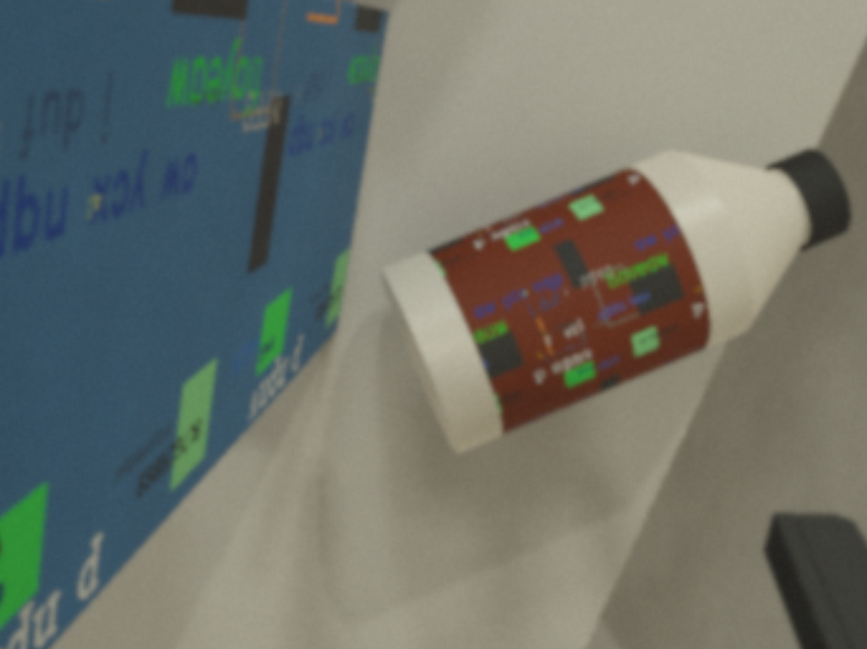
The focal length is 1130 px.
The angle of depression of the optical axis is 70°.
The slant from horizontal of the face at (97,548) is 70°.
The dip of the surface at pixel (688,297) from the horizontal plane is 4°.
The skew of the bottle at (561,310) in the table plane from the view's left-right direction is 20°.
